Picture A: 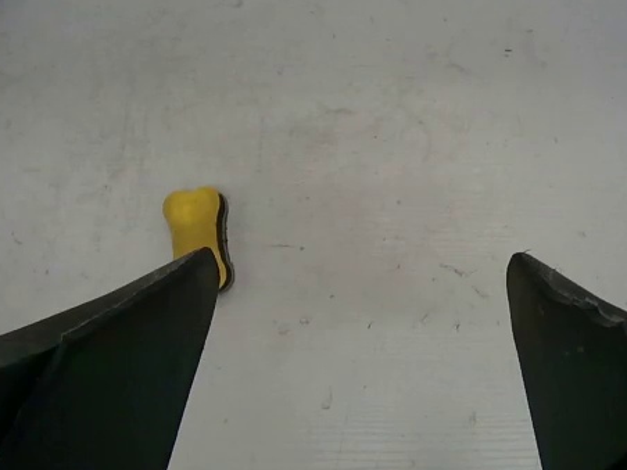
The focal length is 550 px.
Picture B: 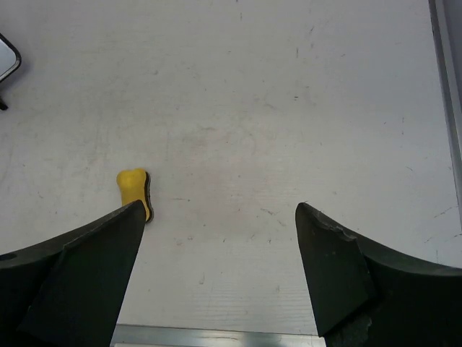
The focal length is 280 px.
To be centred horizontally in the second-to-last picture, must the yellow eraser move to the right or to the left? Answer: right
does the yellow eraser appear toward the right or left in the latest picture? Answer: left
